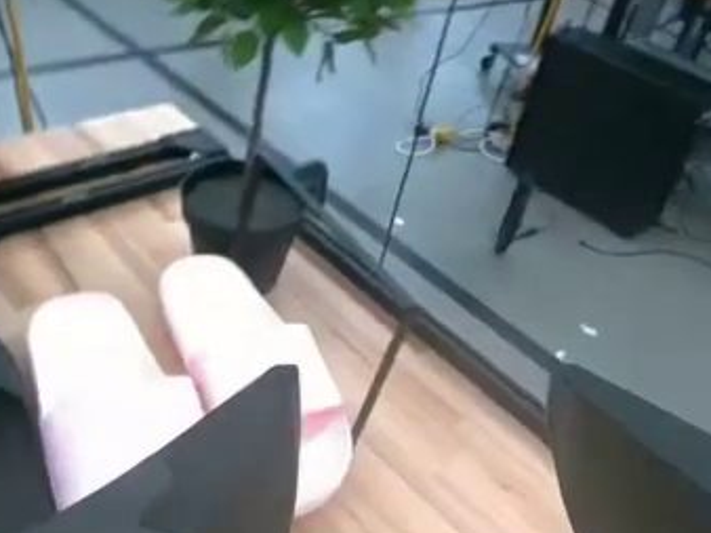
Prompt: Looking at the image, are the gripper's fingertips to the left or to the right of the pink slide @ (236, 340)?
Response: right

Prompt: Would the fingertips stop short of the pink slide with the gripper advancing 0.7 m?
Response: no

